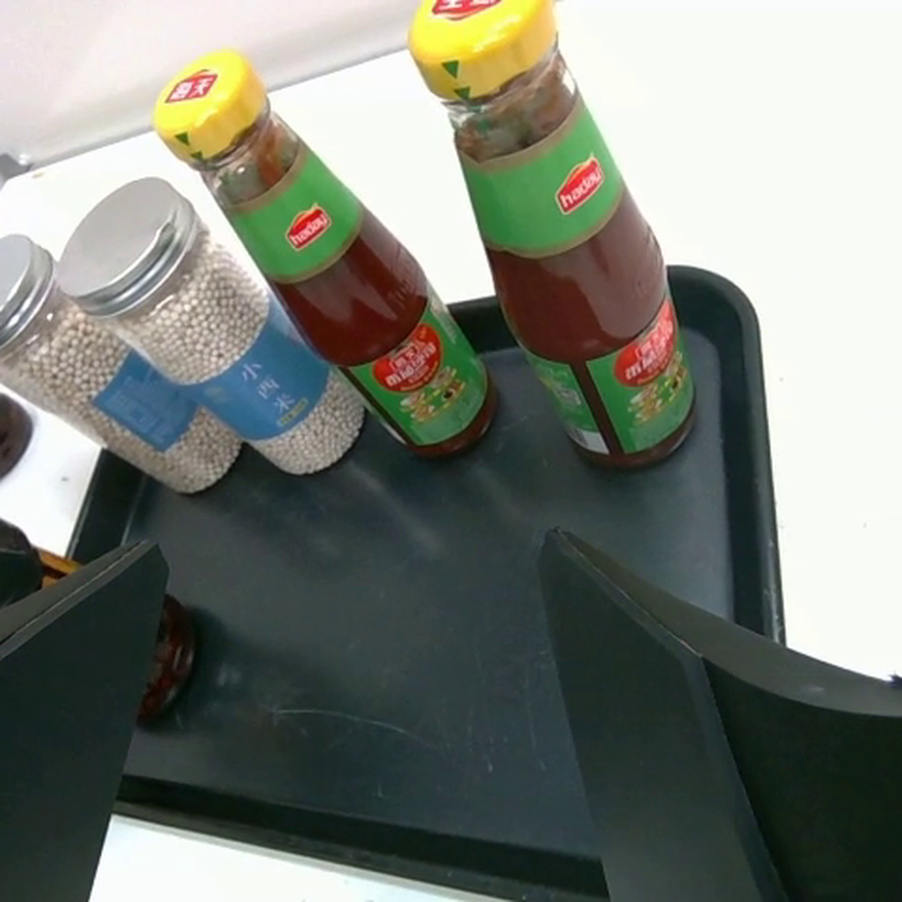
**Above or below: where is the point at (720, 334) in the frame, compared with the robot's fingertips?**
The point at (720, 334) appears above the robot's fingertips in the frame.

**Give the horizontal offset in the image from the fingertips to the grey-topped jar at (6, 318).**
Should be 14.2 cm to the left.

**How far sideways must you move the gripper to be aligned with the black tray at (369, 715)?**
Best guess: 0.3 cm to the right.

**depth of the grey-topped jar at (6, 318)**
Looks like 29.5 cm.

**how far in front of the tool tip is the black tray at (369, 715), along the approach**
It's 3.3 cm.

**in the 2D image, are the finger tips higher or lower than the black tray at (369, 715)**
The finger tips are higher in the 2D image.

